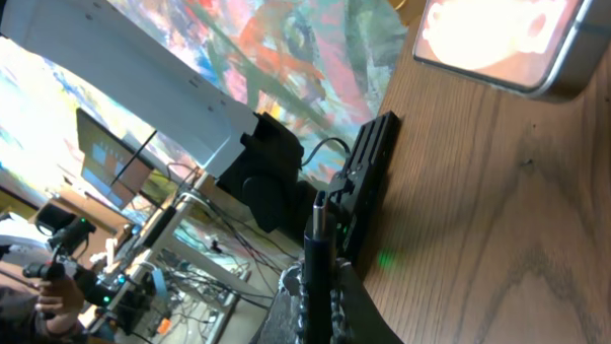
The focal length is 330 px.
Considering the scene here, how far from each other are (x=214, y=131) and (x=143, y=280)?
1227mm

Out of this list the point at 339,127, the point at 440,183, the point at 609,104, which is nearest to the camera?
the point at 609,104

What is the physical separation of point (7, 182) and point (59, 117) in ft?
10.924

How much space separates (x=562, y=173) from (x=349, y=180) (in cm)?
21.9

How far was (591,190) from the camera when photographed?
21.4cm

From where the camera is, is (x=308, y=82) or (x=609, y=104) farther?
(x=308, y=82)

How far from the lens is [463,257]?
25.7cm

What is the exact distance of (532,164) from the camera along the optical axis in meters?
0.260

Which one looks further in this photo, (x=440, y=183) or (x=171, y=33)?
(x=171, y=33)

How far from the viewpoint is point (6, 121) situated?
2.565 meters

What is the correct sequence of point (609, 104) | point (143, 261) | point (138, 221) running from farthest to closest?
1. point (138, 221)
2. point (143, 261)
3. point (609, 104)

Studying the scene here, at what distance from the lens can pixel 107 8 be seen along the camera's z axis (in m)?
0.254

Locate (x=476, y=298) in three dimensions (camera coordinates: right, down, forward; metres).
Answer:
(0.121, 0.089, 0.229)

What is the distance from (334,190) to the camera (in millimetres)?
421

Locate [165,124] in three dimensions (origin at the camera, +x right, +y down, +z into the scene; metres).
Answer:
(-0.116, -0.040, 0.273)

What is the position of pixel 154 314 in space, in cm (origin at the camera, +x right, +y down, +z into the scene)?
(-157.4, 148.0, 343.6)

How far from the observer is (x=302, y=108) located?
3.628 ft

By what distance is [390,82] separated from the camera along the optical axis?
589 mm

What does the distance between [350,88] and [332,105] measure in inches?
3.72

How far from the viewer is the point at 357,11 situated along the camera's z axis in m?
0.770

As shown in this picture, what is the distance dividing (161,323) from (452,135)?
12.762 ft

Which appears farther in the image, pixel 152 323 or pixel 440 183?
pixel 152 323

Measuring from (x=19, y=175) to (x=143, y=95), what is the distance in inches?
188.71
